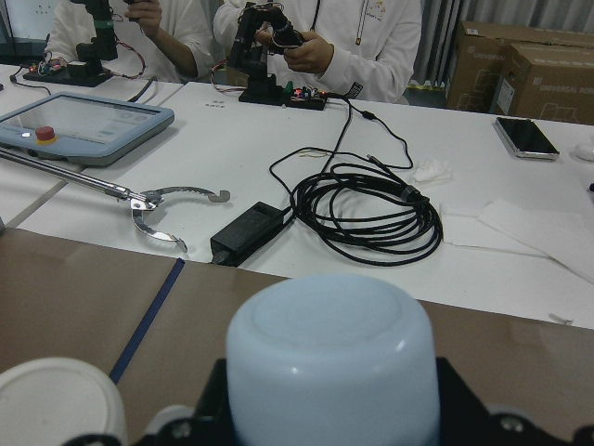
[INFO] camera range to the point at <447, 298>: 53cm
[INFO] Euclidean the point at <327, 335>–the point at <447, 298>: 46cm
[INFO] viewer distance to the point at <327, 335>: 11cm
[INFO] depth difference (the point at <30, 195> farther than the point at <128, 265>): 22cm
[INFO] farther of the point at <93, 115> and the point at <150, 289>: the point at <93, 115>
